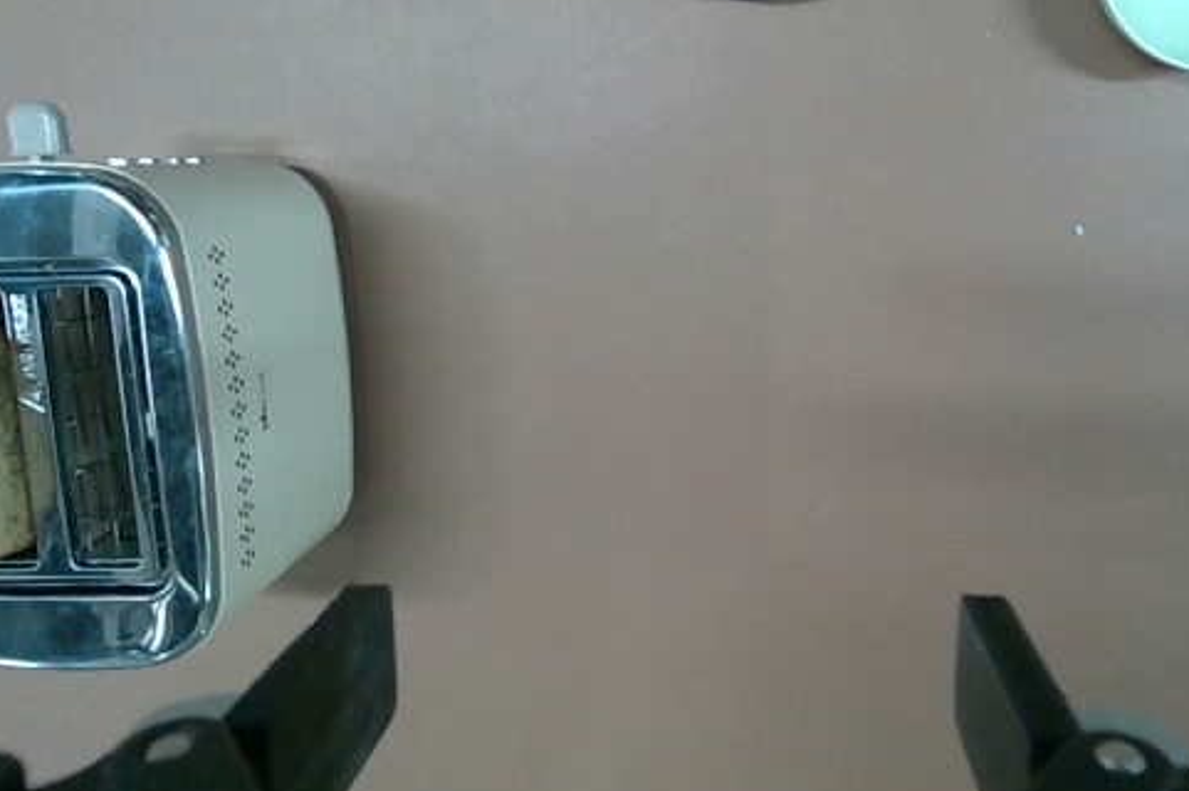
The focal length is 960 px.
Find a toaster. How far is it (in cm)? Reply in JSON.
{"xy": [166, 297], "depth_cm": 44.6}
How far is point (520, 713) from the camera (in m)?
0.660
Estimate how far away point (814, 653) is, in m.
0.643
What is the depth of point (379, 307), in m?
0.622
